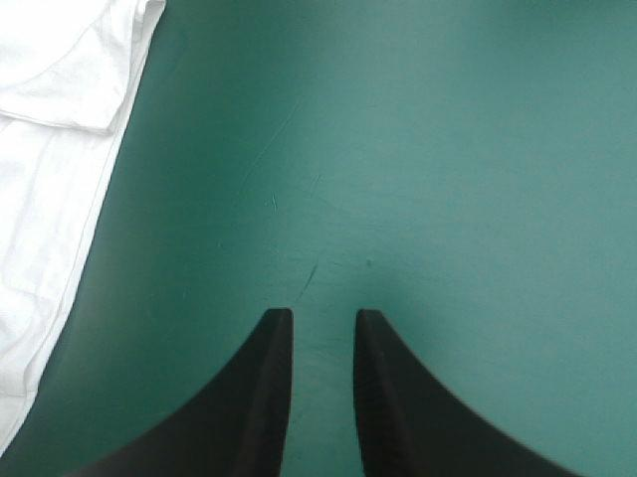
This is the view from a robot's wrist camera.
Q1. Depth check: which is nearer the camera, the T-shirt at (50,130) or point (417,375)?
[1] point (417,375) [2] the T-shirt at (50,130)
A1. [1] point (417,375)

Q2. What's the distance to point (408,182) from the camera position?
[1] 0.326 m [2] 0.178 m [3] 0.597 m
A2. [1] 0.326 m

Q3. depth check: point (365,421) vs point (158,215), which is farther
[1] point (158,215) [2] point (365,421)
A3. [1] point (158,215)

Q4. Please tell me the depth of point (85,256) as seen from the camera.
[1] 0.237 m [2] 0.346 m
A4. [2] 0.346 m

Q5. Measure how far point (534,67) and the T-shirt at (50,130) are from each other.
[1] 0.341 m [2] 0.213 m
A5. [1] 0.341 m

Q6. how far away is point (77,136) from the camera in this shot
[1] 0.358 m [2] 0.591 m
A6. [1] 0.358 m

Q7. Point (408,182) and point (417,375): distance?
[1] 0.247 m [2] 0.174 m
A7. [1] 0.247 m

